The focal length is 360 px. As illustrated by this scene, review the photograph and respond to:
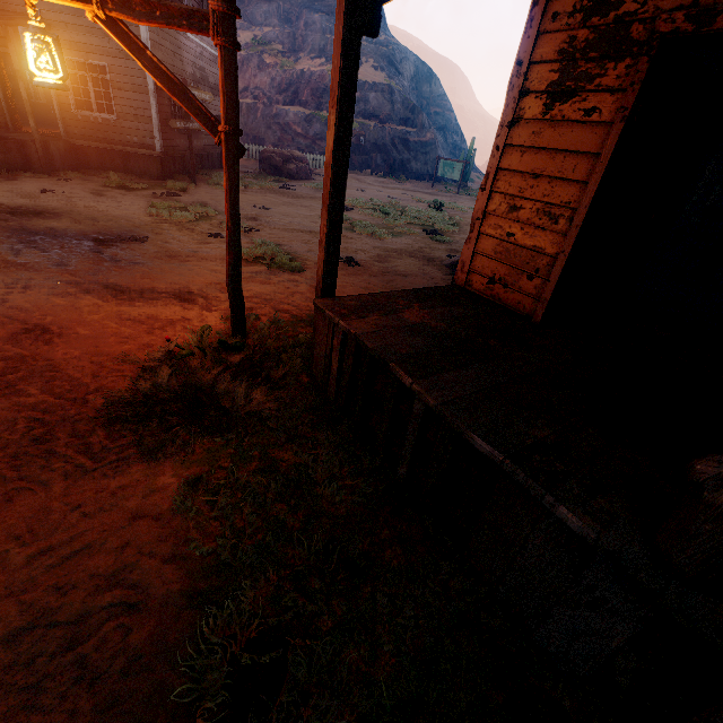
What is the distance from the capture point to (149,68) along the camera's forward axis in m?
3.13

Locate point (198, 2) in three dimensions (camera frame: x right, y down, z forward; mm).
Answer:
(-6763, -14860, 14977)

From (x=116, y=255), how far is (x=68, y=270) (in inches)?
39.8

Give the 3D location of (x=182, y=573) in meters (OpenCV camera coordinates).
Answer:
(-1.06, 1.26, 2.15)

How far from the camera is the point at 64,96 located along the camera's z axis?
39.8 feet

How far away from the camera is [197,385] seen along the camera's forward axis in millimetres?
3232

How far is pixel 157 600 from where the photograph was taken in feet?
6.63

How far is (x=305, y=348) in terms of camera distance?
180 inches

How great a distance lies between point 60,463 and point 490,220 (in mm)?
4466

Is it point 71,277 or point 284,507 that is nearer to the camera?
point 284,507

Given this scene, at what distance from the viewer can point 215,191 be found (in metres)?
13.0

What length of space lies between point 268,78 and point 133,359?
38.1 metres

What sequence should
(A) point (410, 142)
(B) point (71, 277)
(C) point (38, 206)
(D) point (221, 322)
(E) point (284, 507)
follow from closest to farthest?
(E) point (284, 507) → (D) point (221, 322) → (B) point (71, 277) → (C) point (38, 206) → (A) point (410, 142)

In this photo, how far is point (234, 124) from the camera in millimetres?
3354

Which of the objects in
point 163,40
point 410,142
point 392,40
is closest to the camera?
point 163,40

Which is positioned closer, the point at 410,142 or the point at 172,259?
the point at 172,259

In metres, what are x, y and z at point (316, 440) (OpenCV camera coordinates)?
(-0.40, 0.70, 3.22)

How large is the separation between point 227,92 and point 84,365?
9.82ft

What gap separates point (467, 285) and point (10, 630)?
179 inches

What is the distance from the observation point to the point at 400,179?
95.8ft

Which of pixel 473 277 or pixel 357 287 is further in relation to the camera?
pixel 357 287

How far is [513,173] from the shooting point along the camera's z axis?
362 centimetres

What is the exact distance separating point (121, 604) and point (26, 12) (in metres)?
17.5
